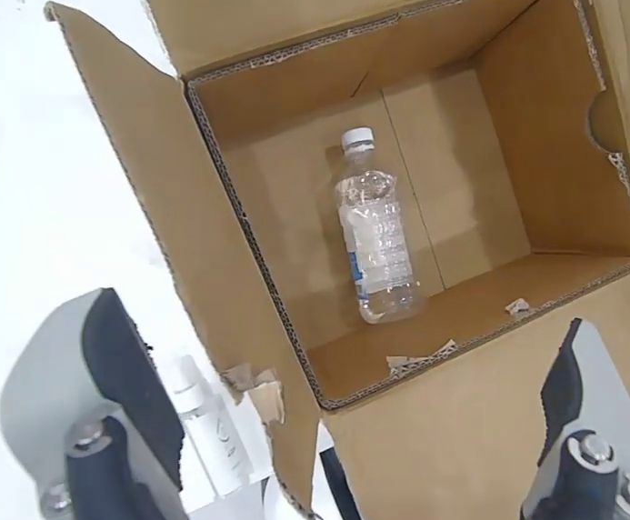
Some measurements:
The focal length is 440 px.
(1) Depth of the point at column 454, row 98 from the viewer?
(a) 467 mm
(b) 893 mm
(c) 1706 mm
(d) 3260 mm
Solution: (a)
(2) depth from camera for the bottle at column 375, row 247
(a) 1607 mm
(b) 3178 mm
(c) 813 mm
(d) 411 mm
Solution: (d)
(3) quick check: the point at column 476, row 315 or the point at column 64, row 481 closer to cam?
(a) the point at column 476, row 315
(b) the point at column 64, row 481
Solution: (b)
(4) Which is closer to where the photo was taken from, the point at column 131, row 513 or the point at column 182, row 351?
(a) the point at column 182, row 351
(b) the point at column 131, row 513
Solution: (b)
(5) I'd like the distance from the camera to the point at column 502, row 164.
(a) 949 mm
(b) 476 mm
(c) 120 mm
(d) 238 mm
Solution: (b)
(6) Give the 3D distance separating the bottle at column 375, row 247 and the point at column 64, row 481.
(a) 168 mm
(b) 352 mm
(c) 80 mm
Solution: (b)
(7) Say the depth of the point at column 310, row 254.
(a) 450 mm
(b) 242 mm
(c) 130 mm
(d) 836 mm
Solution: (a)
